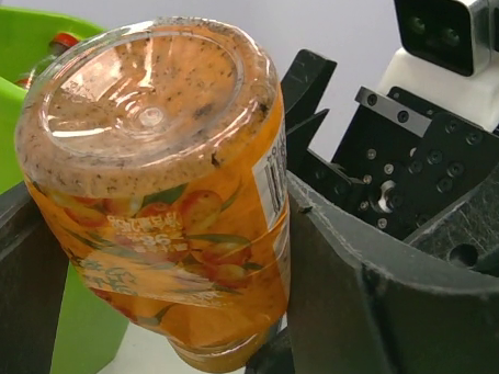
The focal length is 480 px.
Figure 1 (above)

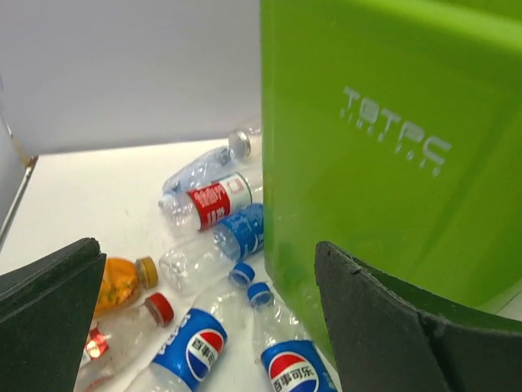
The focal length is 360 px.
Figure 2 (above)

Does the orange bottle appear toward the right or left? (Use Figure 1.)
left
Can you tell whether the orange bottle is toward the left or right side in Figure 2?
left
